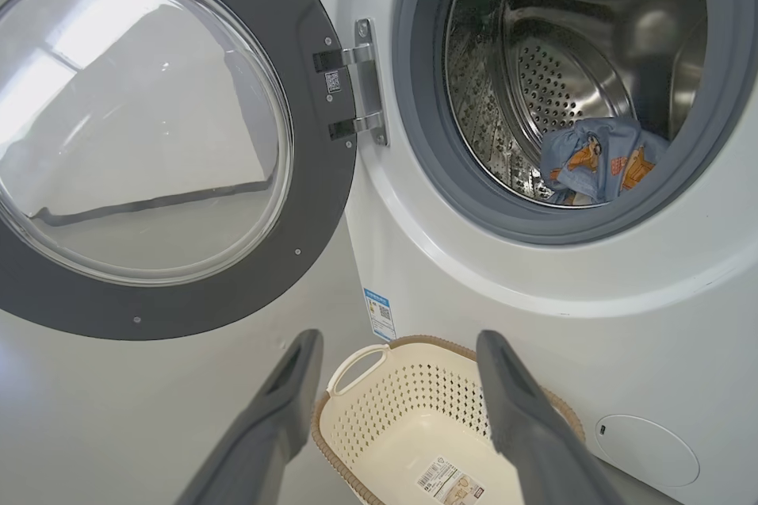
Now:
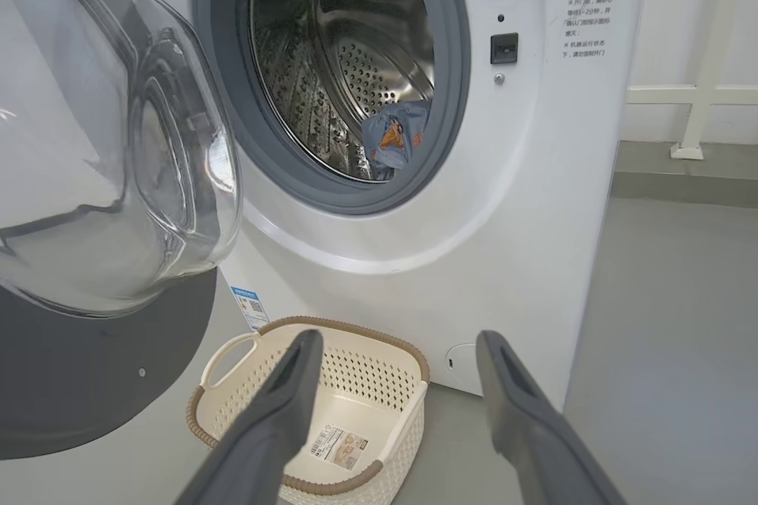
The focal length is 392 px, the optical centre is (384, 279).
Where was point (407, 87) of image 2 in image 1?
[594, 97]
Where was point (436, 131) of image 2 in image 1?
[675, 165]
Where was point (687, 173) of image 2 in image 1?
out of view
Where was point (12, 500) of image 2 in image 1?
[141, 446]
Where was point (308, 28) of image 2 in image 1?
[493, 25]
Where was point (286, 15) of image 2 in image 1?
[475, 11]
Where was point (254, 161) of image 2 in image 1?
[423, 167]
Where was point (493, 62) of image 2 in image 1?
out of view
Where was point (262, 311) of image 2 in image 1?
[390, 318]
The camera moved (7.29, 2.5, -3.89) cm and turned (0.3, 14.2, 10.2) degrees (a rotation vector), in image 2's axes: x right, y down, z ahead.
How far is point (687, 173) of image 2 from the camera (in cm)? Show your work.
In image 1: out of view, so can't triangulate
Estimated depth ≈ 90.0 cm
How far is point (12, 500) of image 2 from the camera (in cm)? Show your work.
In image 1: (141, 446)
Lens distortion: too large to triangulate
Estimated depth ≈ 56.1 cm
